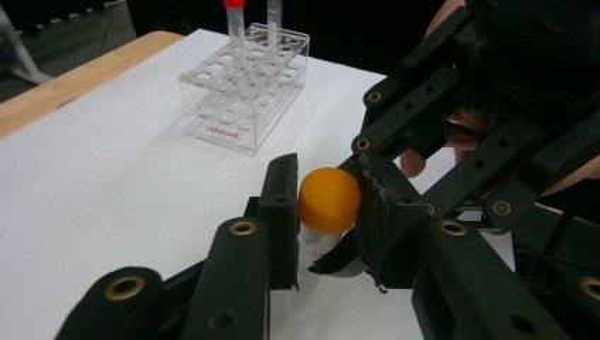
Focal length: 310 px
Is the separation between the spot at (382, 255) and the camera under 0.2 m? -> yes
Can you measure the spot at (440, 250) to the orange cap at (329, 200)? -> about 3 cm
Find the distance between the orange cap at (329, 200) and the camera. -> about 8 cm
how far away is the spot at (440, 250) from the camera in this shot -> about 6 cm
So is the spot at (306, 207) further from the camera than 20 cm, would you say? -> no
